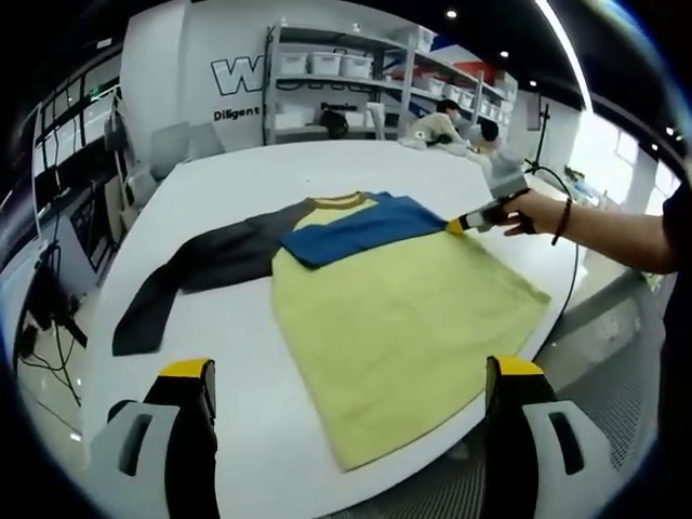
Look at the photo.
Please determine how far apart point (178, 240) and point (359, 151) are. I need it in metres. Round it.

Looks like 0.78 m.

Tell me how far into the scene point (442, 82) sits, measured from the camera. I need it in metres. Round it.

Its depth is about 2.20 m.

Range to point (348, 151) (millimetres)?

Approximately 874 mm.

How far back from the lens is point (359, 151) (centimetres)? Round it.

It's roughly 89 cm from the lens.

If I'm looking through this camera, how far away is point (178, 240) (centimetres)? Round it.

33 cm from the camera.

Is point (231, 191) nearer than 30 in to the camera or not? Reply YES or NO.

YES.

